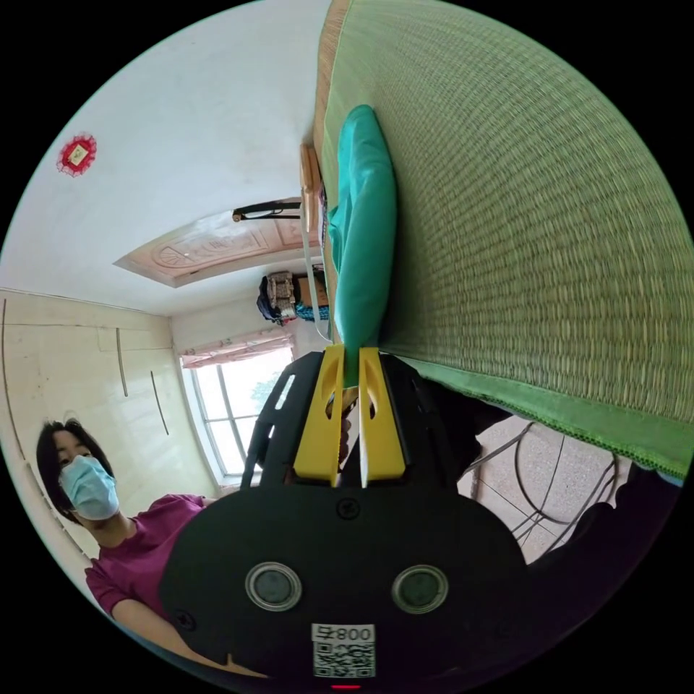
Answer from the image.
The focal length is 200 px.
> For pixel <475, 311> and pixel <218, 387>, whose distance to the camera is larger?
pixel <218, 387>
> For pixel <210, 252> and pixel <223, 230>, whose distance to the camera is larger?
pixel <210, 252>
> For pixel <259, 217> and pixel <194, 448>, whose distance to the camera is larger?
pixel <194, 448>
